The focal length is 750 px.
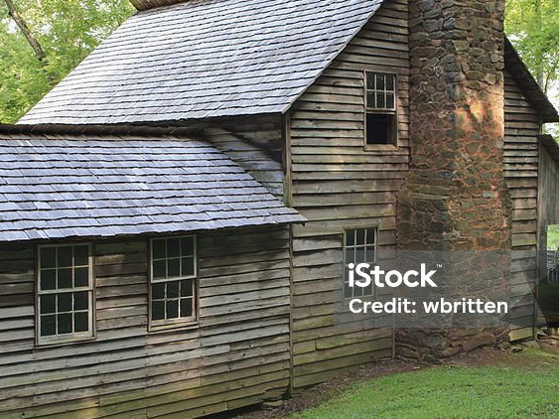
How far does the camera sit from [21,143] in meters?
10.5

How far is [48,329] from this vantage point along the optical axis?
9377mm

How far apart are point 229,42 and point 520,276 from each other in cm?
725

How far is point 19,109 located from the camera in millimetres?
26281

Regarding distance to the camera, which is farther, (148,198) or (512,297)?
(512,297)

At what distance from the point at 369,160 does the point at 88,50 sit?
55.0 feet

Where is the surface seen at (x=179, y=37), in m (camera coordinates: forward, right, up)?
(16.12, -2.20, 3.78)

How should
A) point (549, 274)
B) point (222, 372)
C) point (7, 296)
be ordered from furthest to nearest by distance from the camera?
point (549, 274) > point (222, 372) > point (7, 296)

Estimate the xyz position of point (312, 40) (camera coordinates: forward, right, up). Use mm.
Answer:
(12636, 554, 2881)

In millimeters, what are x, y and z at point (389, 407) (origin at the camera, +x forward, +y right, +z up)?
(10637, 1522, -2750)

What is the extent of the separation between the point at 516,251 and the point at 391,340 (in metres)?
3.30

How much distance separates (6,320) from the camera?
8977 millimetres

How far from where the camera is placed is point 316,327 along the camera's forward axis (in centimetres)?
1227

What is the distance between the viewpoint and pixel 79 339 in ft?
31.3

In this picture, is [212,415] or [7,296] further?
[212,415]

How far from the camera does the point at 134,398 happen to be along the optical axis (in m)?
10.1

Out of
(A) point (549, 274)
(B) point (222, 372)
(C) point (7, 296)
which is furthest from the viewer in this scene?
(A) point (549, 274)

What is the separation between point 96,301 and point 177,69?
6281 mm

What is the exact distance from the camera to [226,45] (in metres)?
14.4

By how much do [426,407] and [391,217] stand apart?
384 cm

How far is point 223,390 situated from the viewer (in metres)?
11.1

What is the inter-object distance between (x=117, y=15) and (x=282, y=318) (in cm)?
1820
